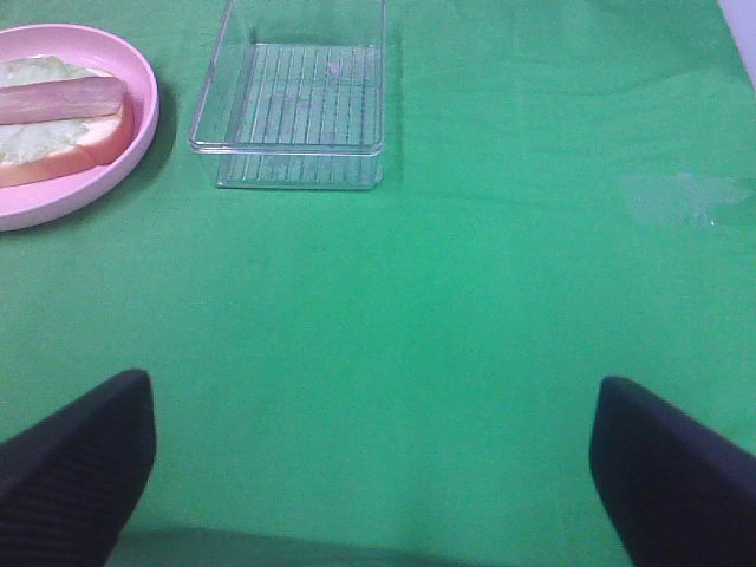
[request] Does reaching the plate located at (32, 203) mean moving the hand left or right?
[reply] left
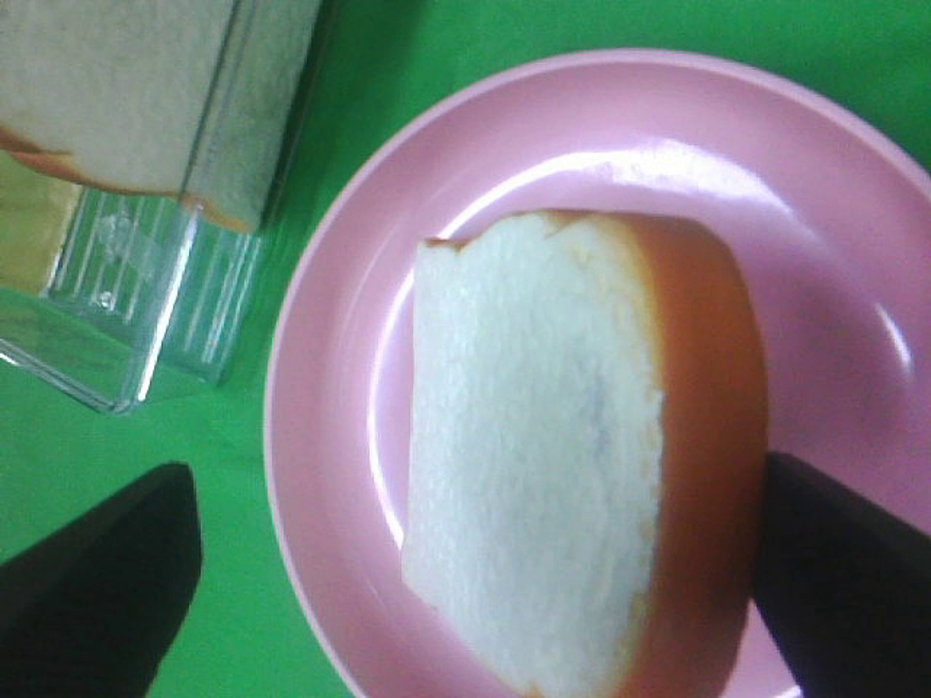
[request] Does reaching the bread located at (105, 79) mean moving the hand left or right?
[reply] left
